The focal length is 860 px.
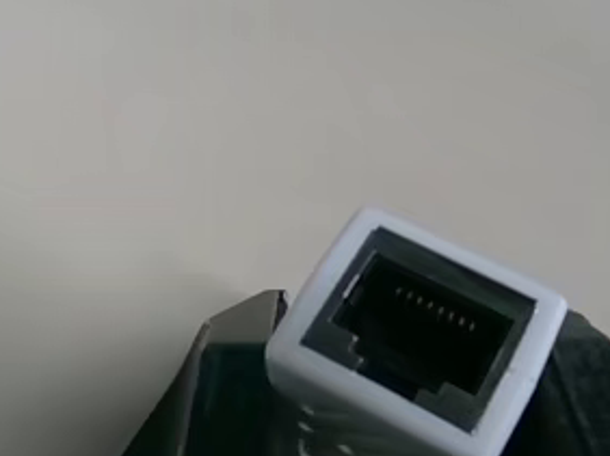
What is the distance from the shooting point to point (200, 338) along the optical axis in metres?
0.081

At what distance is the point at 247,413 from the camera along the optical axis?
0.222ft

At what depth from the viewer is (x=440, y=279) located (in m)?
0.076

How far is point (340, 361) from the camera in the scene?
7.4cm

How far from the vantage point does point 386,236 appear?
78 mm

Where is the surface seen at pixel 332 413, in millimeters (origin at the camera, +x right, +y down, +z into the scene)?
(2, 16, 75)

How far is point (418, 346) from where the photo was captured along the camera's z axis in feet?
0.262

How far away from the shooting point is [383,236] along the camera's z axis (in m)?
0.078

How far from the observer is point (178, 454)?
65mm

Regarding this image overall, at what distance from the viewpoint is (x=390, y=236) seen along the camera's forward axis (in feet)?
0.256

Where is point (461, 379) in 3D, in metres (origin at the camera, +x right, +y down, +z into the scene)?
(0.015, 0.014, 0.080)
